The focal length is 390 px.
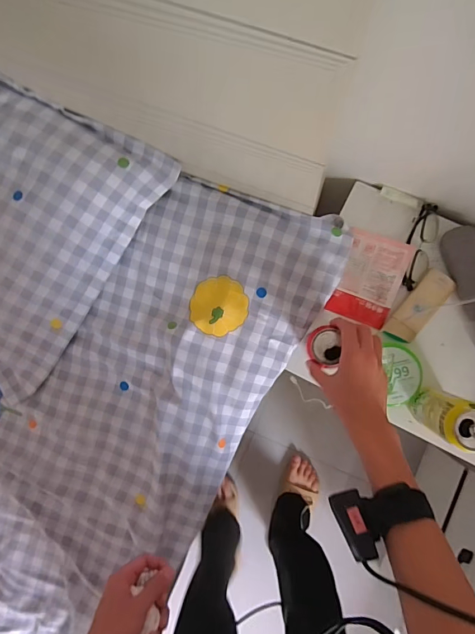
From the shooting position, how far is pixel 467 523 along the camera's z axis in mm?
797

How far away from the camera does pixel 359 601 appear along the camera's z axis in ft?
2.587

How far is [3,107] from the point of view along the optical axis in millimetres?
581

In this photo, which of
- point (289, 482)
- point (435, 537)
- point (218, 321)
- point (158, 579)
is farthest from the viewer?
point (289, 482)

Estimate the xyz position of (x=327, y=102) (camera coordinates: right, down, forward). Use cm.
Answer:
(16.2, -38.8, 71.3)

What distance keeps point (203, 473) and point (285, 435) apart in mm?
522

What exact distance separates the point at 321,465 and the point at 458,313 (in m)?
0.648

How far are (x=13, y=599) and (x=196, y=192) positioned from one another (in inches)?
31.29

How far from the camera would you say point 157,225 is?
0.676 metres

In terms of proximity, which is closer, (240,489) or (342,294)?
(342,294)

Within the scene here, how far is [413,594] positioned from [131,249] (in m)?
0.602

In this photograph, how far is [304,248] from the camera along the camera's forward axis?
642 millimetres

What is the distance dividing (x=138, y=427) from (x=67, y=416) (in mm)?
130

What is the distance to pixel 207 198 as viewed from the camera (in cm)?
66.7

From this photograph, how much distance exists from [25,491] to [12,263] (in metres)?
0.407

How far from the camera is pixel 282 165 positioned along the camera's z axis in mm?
630

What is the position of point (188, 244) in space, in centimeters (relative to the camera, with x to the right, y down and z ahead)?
(-8.4, -12.3, 67.4)

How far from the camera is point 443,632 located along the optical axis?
0.348 m

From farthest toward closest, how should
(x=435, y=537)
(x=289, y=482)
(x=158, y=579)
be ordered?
(x=289, y=482)
(x=158, y=579)
(x=435, y=537)

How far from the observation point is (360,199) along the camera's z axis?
0.691 m

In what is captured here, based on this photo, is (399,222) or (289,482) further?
(289,482)

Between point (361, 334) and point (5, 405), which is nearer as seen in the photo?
point (361, 334)

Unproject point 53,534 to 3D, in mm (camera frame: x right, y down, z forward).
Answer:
(-328, 387, 703)
